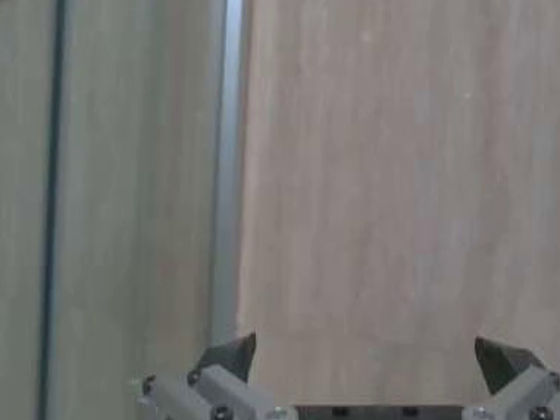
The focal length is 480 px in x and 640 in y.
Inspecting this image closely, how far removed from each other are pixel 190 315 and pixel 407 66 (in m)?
0.402

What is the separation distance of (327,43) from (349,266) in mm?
247

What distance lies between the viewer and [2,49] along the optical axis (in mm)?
746

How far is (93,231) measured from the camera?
688mm

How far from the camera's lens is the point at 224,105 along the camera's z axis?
0.675 meters

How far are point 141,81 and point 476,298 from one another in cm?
52.6

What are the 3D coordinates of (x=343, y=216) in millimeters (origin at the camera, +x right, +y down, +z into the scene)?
(93, 7, 685)

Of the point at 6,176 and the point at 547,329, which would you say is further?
the point at 6,176

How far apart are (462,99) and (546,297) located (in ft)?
0.803

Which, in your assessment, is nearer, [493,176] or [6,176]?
[493,176]

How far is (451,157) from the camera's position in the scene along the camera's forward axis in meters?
0.655

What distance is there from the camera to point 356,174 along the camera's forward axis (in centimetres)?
68.2

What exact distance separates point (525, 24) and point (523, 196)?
185mm

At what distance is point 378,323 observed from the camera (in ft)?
2.215

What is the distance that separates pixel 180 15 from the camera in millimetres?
681

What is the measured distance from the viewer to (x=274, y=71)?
708mm

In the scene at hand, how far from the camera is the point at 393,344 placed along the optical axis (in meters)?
0.671

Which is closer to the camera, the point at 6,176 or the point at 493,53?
the point at 493,53

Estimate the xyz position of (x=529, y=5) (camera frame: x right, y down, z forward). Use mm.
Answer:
(357, -221, 633)

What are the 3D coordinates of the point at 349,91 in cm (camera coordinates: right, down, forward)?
(10.2, -12.9, 68.5)

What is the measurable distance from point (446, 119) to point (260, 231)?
11.61 inches
